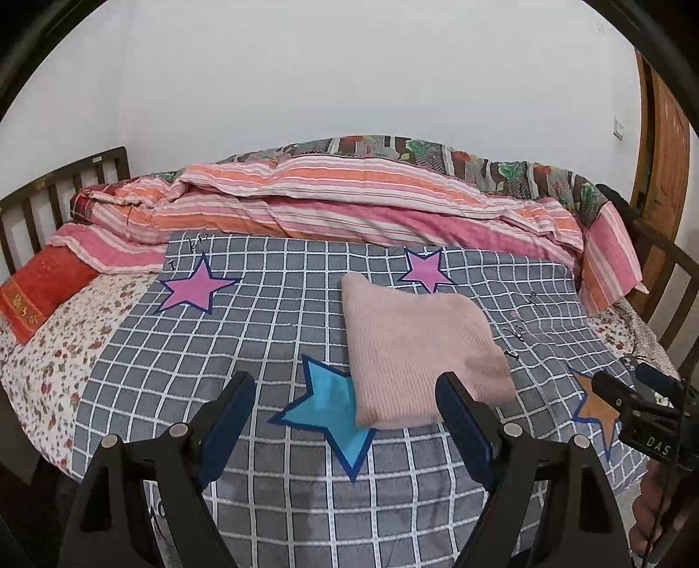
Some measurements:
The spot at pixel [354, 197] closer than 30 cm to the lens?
No.

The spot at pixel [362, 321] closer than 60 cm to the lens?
Yes.

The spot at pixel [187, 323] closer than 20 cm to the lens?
No.

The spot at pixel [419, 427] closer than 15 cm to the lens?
No.

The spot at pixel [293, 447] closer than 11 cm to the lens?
No.

